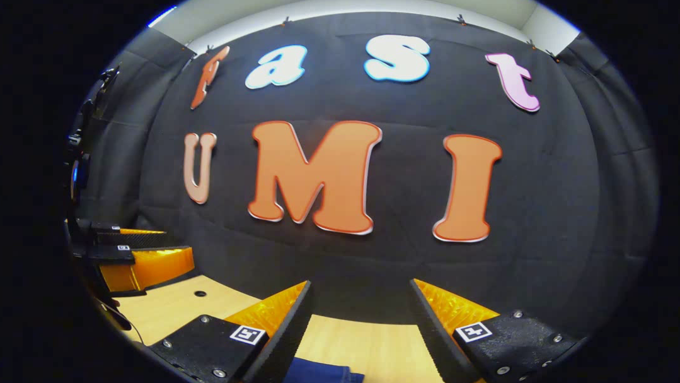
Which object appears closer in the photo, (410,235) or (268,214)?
(410,235)

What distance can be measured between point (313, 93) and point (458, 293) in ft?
2.597

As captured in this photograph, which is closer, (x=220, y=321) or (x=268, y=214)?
(x=220, y=321)

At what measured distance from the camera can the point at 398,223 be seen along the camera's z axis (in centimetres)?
46.7

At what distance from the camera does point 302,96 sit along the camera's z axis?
547mm

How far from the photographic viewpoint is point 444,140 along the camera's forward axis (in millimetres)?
438

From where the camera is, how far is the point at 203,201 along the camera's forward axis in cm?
66.2

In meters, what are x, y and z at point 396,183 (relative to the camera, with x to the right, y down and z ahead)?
(0.134, -0.021, 0.466)

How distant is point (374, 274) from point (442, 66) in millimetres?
720

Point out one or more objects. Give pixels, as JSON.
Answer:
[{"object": "table", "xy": [380, 354]}]

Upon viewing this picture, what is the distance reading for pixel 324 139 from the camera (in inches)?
20.26

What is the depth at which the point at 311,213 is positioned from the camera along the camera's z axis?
0.525 metres

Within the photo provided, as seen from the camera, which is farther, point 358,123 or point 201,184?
point 201,184

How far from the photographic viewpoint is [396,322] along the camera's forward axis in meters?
0.497

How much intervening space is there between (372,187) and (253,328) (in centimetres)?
43.7

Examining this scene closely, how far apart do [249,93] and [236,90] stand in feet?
0.301

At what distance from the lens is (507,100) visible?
15.45 inches

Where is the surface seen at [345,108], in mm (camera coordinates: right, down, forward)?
(10, -255, 510)
